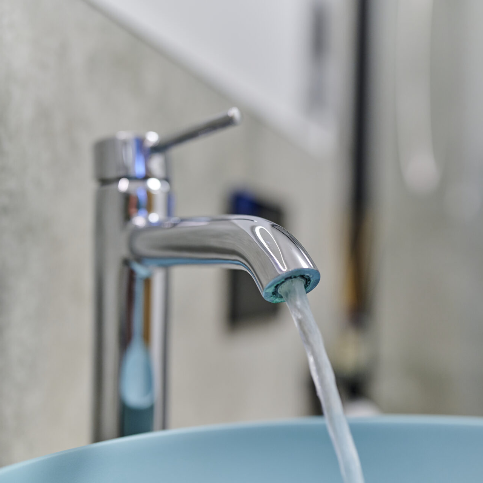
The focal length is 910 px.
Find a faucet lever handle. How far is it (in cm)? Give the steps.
Position in the image: (196, 130)
Edge pixels: (150, 148), (240, 114)
Size in pixels = sqrt((240 - 150)**2 + (148 - 114)**2) = 96 px
Actual size ~ 6.4 cm
Distance from the camera = focal length * actual size / size in pixels = 910 * 6.4 / 96 = 60.7 cm
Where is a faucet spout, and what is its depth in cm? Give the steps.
Position in the image: (228, 248)
Edge pixels: (131, 232), (313, 263)
Size in pixels = sqrt((313 - 131)**2 + (263 - 232)**2) = 185 px
Actual size ~ 10.9 cm
Distance from the camera = focal length * actual size / size in pixels = 910 * 10.9 / 185 = 53.6 cm
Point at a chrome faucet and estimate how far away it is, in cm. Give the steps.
Position in the image: (145, 270)
Edge pixels: (116, 435), (200, 125)
Size in pixels = sqrt((200 - 116)**2 + (435 - 125)**2) = 321 px
Actual size ~ 21.7 cm
Distance from the camera = focal length * actual size / size in pixels = 910 * 21.7 / 321 = 61.5 cm
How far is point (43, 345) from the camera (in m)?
0.665
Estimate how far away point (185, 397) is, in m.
0.910
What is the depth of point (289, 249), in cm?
51.0
